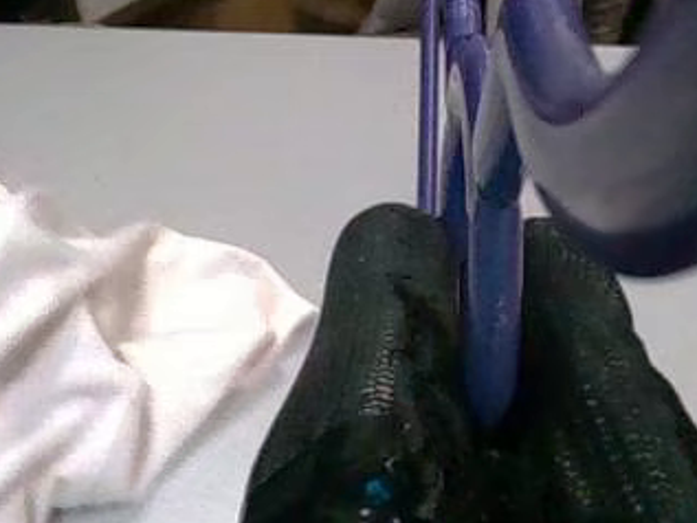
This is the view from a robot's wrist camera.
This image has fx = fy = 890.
depth check: the surface at (x=605, y=484) beyond the surface at (x=14, y=264)?
a) Yes
b) No
-> b
If you measured from the camera, would the surface at (x=368, y=390) or the surface at (x=152, y=480) be closer?
a) the surface at (x=368, y=390)
b) the surface at (x=152, y=480)
-> a
i need the depth for the surface at (x=544, y=271)
a) 3 cm
b) 7 cm
-> b
How far off is the surface at (x=506, y=165) from whoever took this picture?
a) 40 cm
b) 7 cm
c) 22 cm
d) 12 cm
-> b
Is the separation between the surface at (x=506, y=121) and the camera under 20 cm?
a) Yes
b) No
-> a
